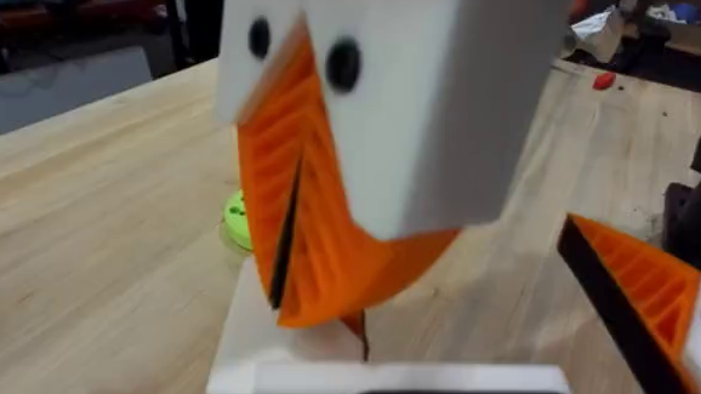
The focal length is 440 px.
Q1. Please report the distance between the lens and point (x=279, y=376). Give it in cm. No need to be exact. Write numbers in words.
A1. nine centimetres

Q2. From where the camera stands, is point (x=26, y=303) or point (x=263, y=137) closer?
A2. point (x=263, y=137)

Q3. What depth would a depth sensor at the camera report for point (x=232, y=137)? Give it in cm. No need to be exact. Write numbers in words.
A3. fifty-six centimetres

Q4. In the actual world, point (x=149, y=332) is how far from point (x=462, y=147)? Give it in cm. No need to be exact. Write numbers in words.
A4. thirty-one centimetres

